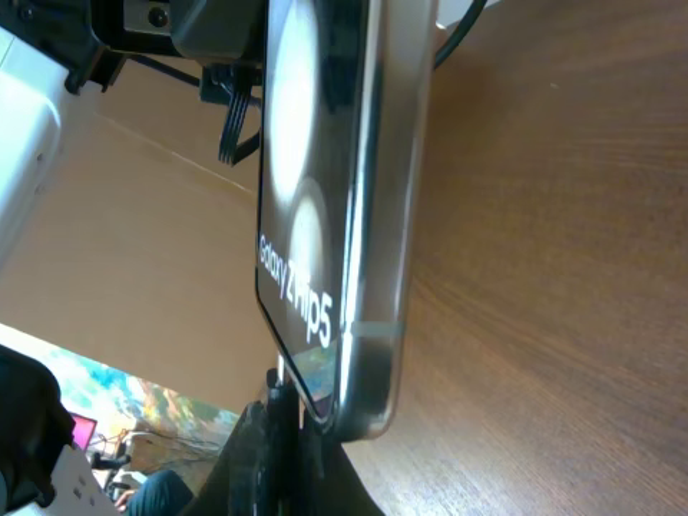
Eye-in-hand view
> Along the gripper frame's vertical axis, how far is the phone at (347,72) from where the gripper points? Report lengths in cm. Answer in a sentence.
Go 6.8 cm up.
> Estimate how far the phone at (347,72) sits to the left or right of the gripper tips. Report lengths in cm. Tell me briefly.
Estimate: 0.6 cm to the right.
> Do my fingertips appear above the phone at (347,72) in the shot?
No.
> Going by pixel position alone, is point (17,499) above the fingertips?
No.
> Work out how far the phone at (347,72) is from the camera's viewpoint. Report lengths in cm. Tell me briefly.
Approximately 5.0 cm.
